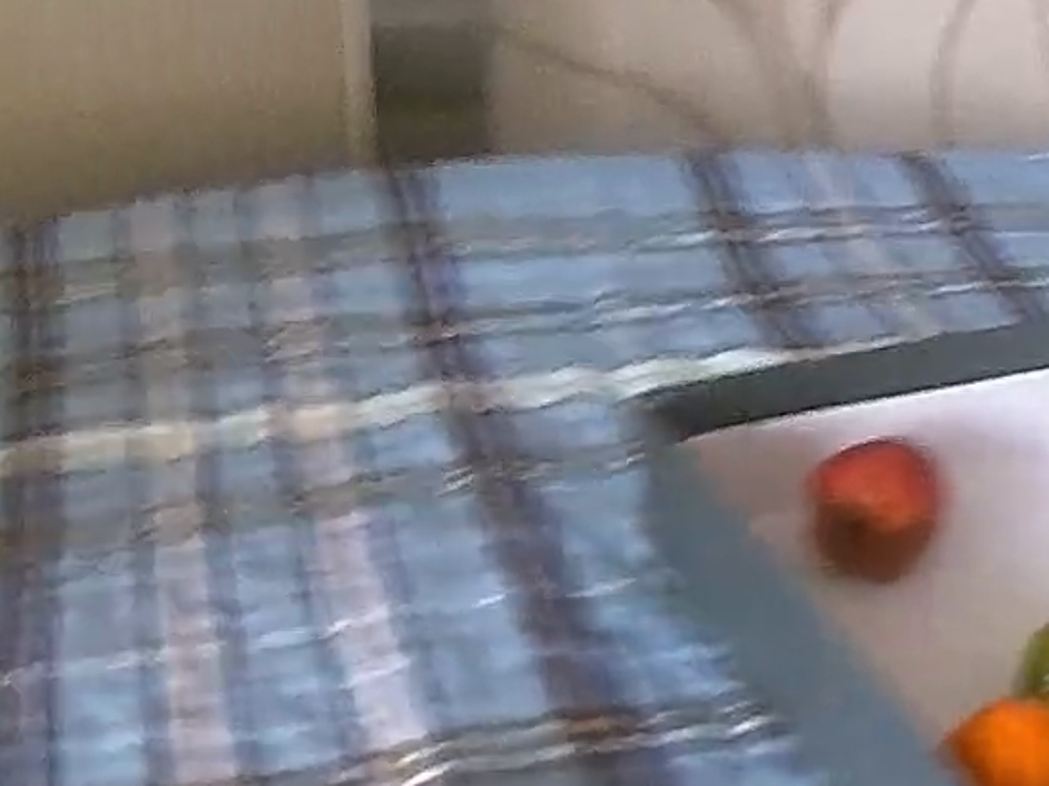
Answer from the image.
Q: Could you check which is nearer to the camera, the orange at pixel (x=1034, y=762) or the plaid blue cloth at pixel (x=37, y=565)?
A: the orange
Q: how wide would u say the red apple at pixel (x=874, y=503) is
A: 0.031 m
